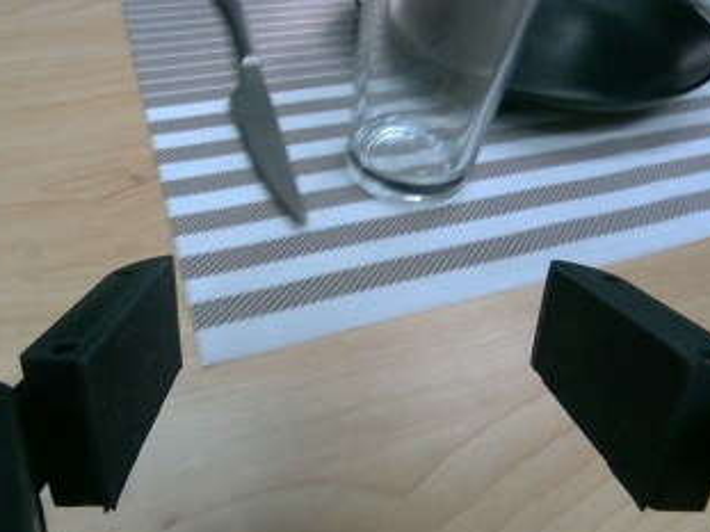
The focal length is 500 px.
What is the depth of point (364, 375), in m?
0.166
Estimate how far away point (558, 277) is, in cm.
9.4
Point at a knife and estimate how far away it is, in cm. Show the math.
Position in the image: (263, 113)
Endpoints: (231, 120), (270, 107)
Size in pixels = √((270 − 231)² + (120 − 107)²) = 41 px
Physical size ≈ 2.0 cm
Distance from the camera = focal length × physical size ÷ size in pixels = 500 × 2.0 ÷ 41 = 24.4 cm
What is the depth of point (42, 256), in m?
0.189
